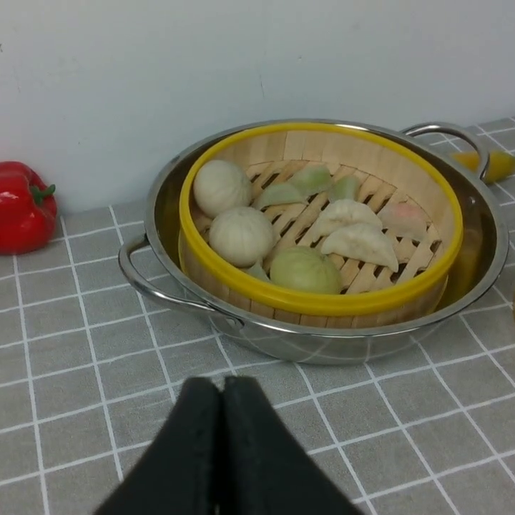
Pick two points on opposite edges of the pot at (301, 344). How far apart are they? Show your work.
True size ≈ 26.1 cm
Edges: (141, 235), (508, 248)
Size in pixels = sqrt((508 - 141)^2 + (248 - 235)^2) = 367 px
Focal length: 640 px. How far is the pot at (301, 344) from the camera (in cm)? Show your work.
Depth = focal length * true size / size in pixels = 640 * 26.1 / 367 = 45.5 cm
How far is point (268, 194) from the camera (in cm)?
54.6
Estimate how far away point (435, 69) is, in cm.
66.2
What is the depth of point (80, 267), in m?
0.554
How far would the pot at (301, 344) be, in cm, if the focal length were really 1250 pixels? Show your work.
Depth = focal length * true size / size in pixels = 1250 * 26.1 / 367 = 88.9 cm
